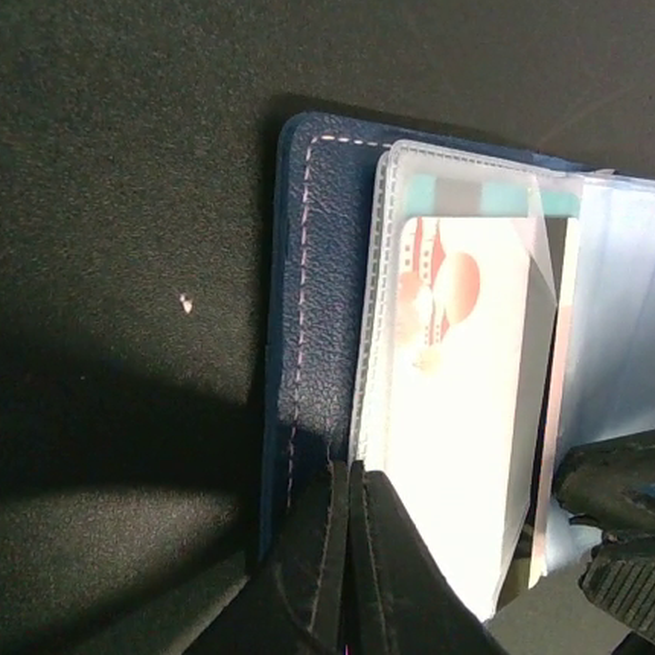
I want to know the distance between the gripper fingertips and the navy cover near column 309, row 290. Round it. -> 4 cm
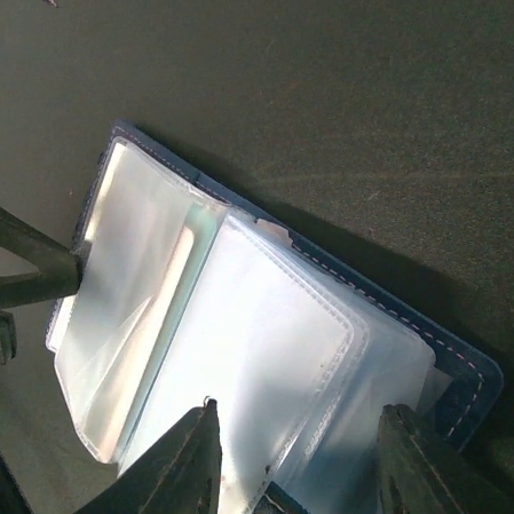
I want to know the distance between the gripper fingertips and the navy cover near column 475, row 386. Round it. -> 4 cm
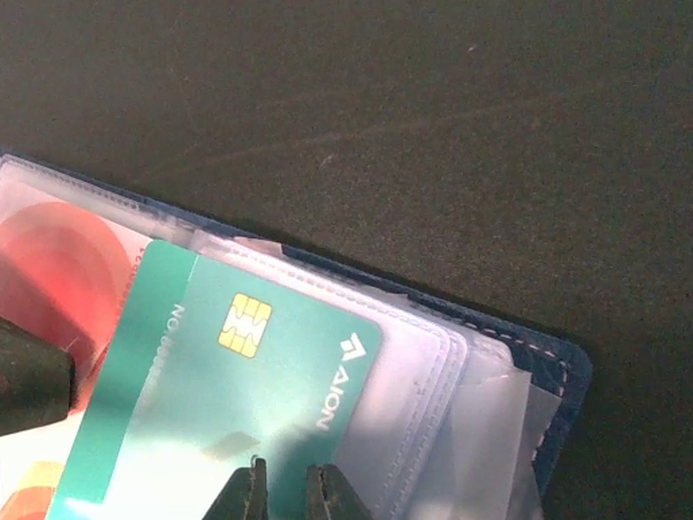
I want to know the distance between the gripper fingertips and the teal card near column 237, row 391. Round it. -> 2 cm
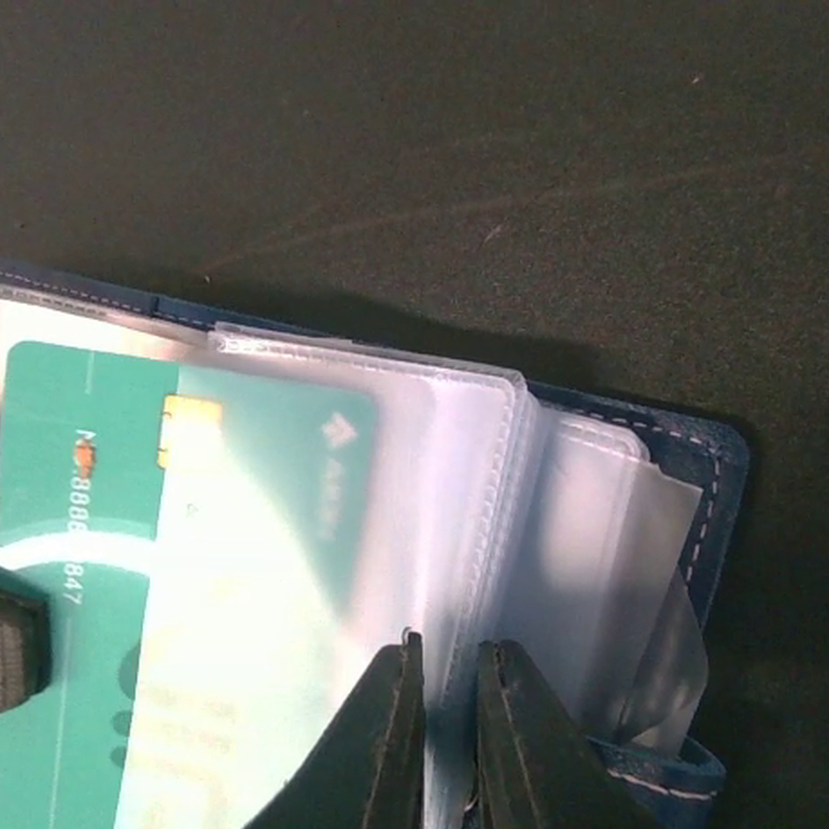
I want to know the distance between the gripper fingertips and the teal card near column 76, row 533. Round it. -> 6 cm
